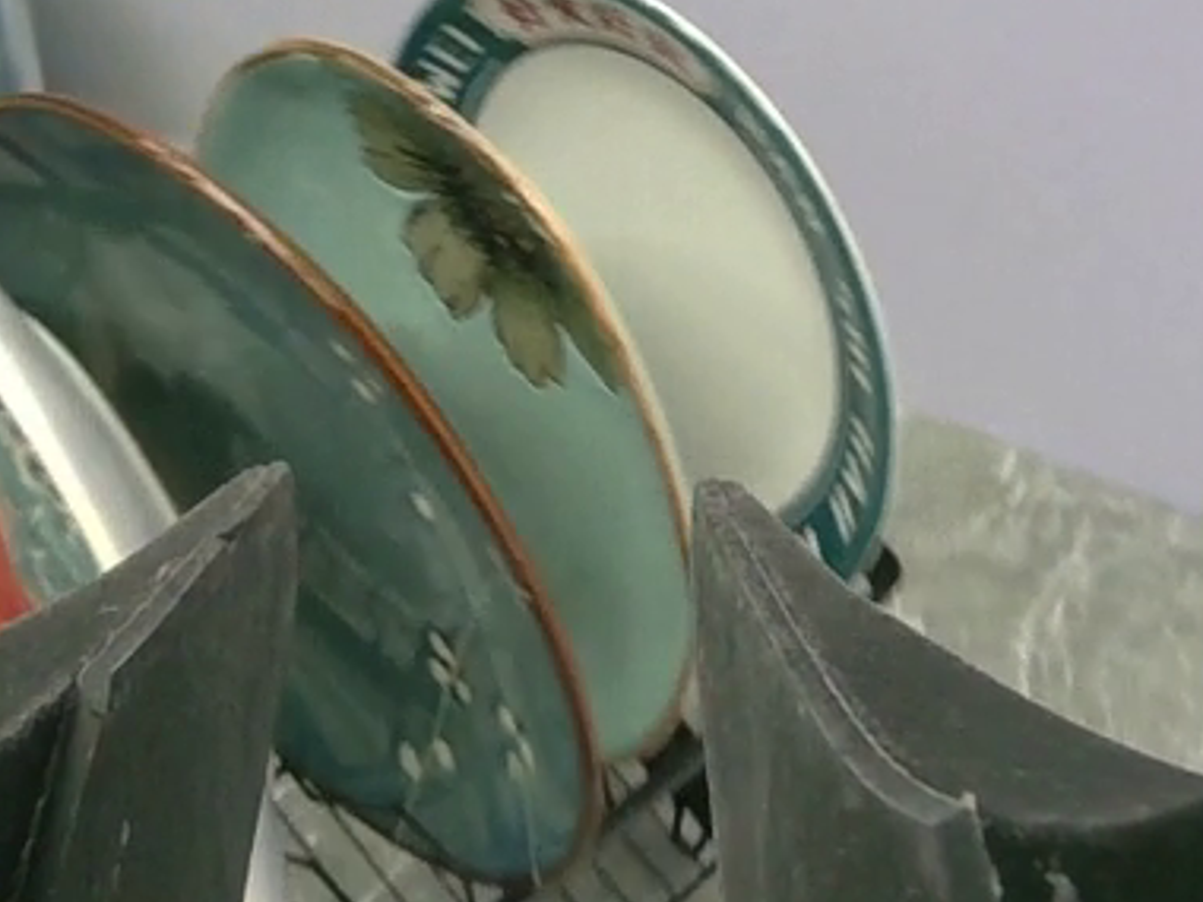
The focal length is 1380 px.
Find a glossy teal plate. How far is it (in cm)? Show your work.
Position in the image: (435, 729)
Edge pixels: (54, 99), (543, 876)
Size in pixels = sqrt((543 - 54)**2 + (876 - 99)**2) = 918 px
Physical size ~ 19.7 cm
Distance = focal length * physical size / size in pixels = 1380 * 19.7 / 918 = 29.6 cm
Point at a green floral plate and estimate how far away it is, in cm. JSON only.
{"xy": [333, 144], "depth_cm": 34.4}
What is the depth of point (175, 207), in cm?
25.2
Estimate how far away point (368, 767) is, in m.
0.35
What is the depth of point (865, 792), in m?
0.07
